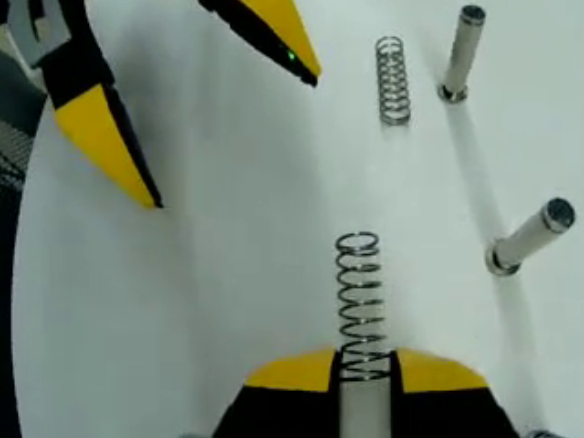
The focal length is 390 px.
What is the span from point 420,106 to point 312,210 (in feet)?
0.26

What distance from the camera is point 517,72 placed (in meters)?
0.18

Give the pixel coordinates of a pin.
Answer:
(526,238)

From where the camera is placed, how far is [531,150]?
0.17m

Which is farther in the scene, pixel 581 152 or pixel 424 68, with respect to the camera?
pixel 424 68

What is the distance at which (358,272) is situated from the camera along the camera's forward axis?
0.16m

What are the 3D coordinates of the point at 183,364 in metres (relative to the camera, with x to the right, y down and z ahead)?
(-0.051, 0.066, 0.161)

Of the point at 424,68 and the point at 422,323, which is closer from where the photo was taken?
the point at 422,323

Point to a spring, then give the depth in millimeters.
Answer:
[360,292], 159 millimeters

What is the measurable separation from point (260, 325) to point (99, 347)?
87mm

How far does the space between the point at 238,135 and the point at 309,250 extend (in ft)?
0.24

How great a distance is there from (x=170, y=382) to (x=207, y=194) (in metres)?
0.09

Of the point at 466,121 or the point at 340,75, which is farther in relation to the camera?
the point at 340,75

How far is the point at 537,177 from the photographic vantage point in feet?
0.53

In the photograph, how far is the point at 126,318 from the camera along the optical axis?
17.3 centimetres

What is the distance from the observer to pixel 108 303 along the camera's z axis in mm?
177

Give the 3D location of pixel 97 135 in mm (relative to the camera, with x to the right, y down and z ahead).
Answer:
(-68, -26, 118)

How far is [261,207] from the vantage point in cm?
18.0

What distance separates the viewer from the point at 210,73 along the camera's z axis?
216mm
